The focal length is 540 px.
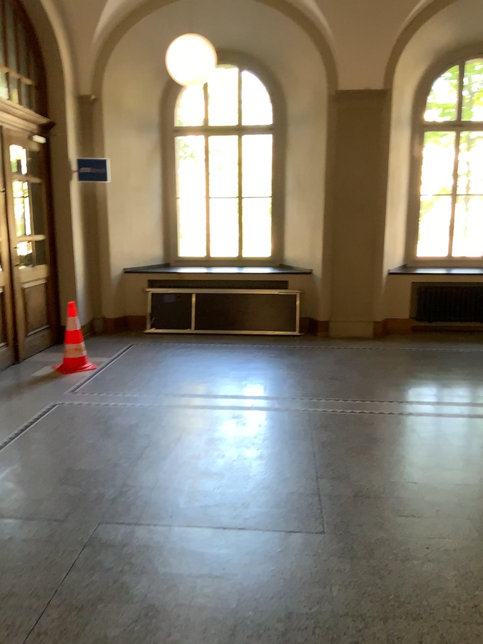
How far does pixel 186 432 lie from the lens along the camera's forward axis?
408 centimetres

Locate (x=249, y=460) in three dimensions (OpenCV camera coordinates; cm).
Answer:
(6, 98, 362)

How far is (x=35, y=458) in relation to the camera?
11.9 feet

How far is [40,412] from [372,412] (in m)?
2.78

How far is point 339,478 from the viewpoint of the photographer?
3.37 m

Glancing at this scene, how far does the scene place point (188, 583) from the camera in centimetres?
239

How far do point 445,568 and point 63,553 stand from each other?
5.99 feet

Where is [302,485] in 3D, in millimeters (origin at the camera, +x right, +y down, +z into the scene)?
(376, 1044, 3277)

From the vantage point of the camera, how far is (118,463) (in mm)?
3572

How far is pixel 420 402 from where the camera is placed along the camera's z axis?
15.6ft

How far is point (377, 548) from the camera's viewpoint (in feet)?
8.69

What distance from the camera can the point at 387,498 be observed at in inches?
123

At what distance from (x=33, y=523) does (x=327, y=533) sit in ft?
5.13

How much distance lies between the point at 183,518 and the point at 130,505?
342 millimetres

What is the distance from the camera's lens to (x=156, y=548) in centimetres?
264

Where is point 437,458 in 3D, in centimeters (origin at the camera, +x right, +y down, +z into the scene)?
(135, 98, 366)
